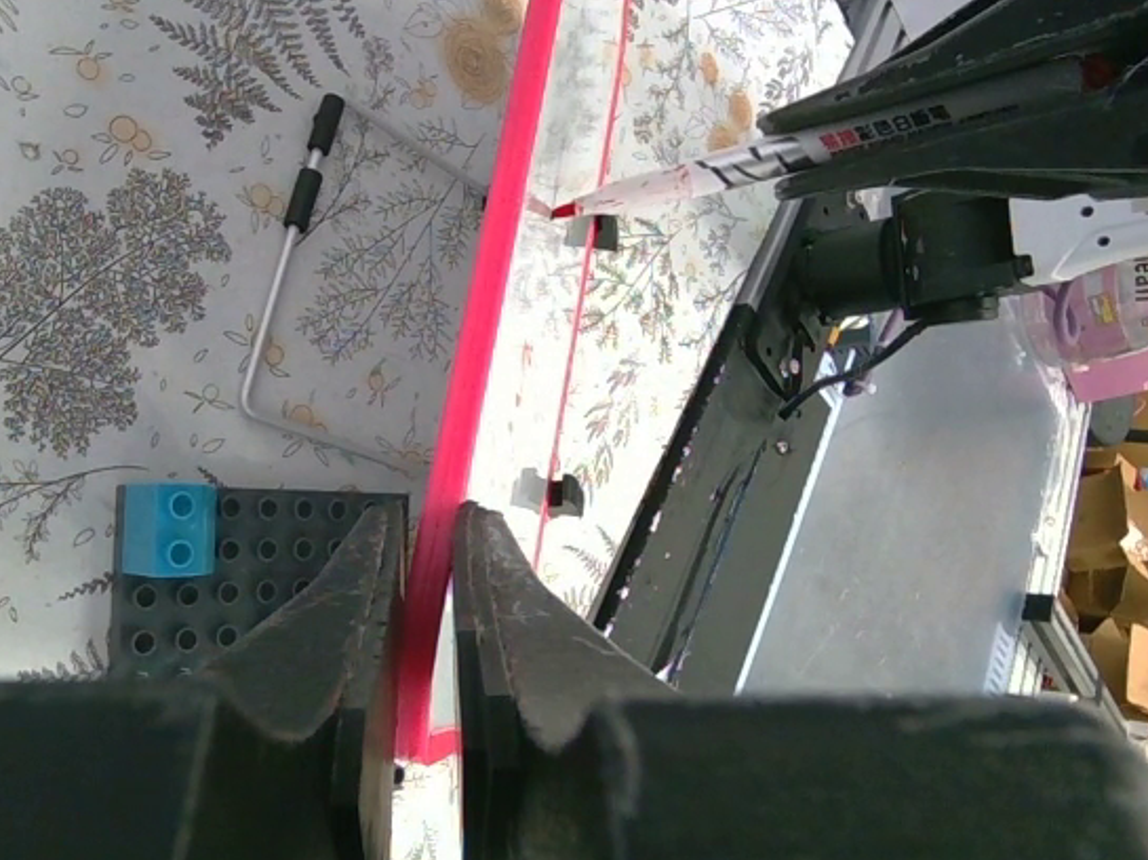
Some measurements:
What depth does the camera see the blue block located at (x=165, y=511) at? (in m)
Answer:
0.32 m.
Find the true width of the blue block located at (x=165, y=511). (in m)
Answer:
0.03 m.
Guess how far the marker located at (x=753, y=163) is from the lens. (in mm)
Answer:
221 mm.
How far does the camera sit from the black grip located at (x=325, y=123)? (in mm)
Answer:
396 mm.
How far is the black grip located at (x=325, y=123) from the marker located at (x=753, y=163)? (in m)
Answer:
0.23 m.
